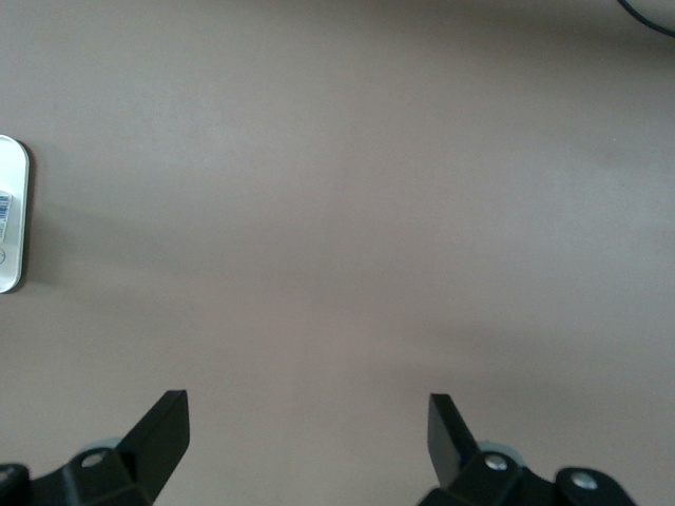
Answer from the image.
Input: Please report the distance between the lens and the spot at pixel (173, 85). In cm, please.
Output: Depth: 54.6 cm.
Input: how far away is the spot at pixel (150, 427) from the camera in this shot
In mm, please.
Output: Looks like 122 mm.
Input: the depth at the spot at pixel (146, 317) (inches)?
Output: Somewhere near 22.9 in.
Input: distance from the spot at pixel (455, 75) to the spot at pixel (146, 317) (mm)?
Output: About 543 mm.
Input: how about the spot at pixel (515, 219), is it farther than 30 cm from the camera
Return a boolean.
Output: true
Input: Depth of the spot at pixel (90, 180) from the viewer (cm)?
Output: It's about 56.2 cm away.
